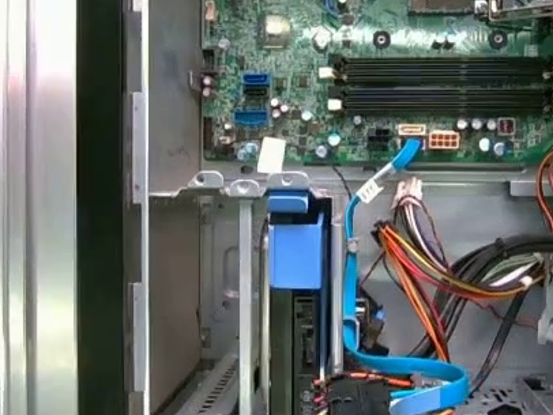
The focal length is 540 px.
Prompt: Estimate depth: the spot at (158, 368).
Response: 29.0 cm

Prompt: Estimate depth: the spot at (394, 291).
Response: 37.0 cm

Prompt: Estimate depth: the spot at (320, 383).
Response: 22.2 cm

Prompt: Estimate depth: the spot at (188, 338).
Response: 35.1 cm

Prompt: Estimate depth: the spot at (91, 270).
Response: 21.8 cm

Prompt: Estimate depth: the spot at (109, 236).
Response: 21.7 cm

